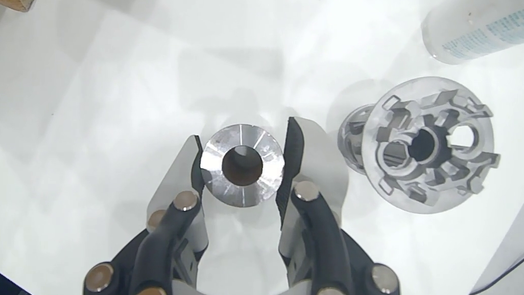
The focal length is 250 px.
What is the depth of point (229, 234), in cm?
16.4
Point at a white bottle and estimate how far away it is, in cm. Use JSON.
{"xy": [508, 2], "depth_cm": 9.0}
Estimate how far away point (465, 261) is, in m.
0.15
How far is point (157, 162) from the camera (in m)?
0.16
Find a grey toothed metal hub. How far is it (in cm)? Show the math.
Pixel: (397, 140)
Edges: (369, 179), (489, 109)
Span in the image = √((489 - 369)² + (179 - 109)²) = 139 px
Actual span ≈ 5.4 cm
Depth = focal length · actual span / span in the image = 250 · 5.4 / 139 = 9.7 cm
